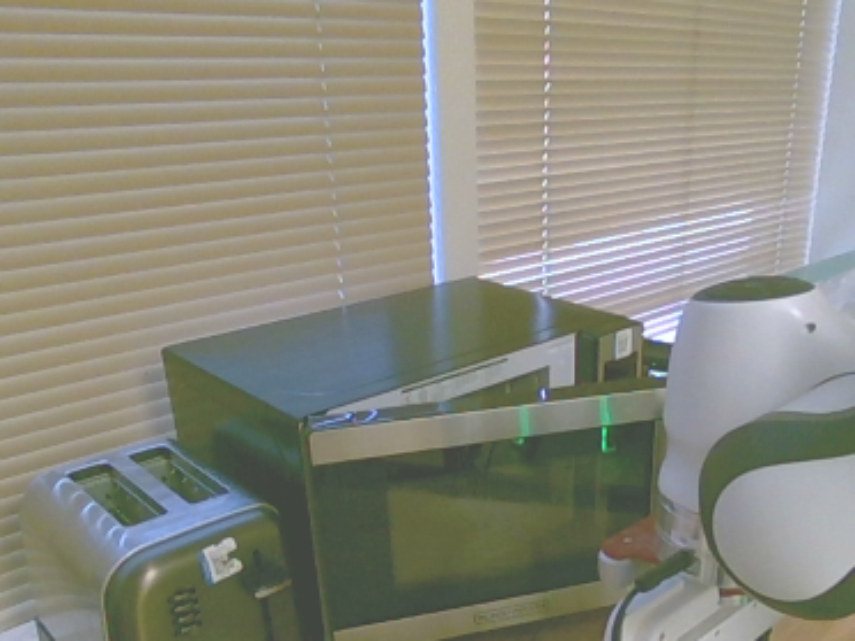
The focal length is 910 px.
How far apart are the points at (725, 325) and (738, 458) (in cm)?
10.5
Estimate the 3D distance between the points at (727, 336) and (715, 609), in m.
0.180
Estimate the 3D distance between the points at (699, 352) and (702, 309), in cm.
2.4
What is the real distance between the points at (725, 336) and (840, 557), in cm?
15.0
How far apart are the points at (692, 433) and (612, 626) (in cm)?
12.3
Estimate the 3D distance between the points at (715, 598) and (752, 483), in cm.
17.2
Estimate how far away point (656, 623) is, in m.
0.523
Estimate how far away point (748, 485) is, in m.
0.409
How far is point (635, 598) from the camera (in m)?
0.528
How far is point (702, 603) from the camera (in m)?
0.550
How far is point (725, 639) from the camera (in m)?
0.587
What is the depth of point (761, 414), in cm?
50.0
